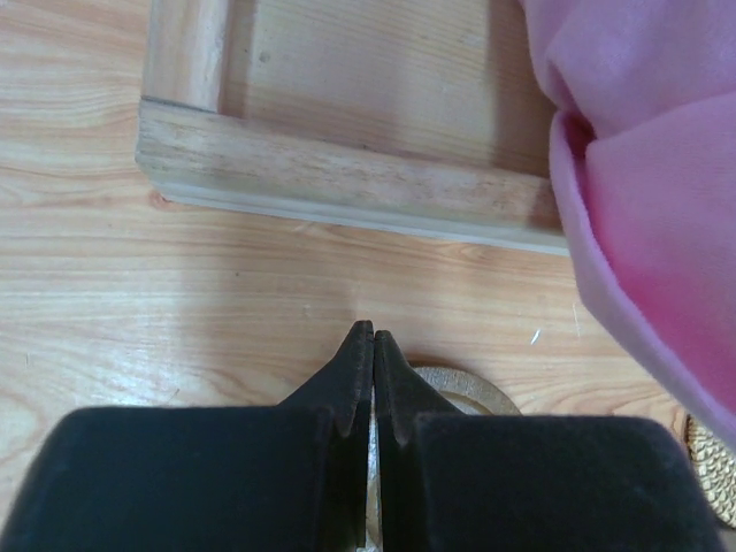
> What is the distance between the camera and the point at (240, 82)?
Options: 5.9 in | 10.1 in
5.9 in
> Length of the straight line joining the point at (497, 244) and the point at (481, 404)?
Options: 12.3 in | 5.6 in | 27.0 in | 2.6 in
2.6 in
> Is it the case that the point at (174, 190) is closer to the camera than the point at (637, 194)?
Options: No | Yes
No
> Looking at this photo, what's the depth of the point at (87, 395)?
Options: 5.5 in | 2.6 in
5.5 in
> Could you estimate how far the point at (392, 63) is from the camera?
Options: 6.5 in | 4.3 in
6.5 in
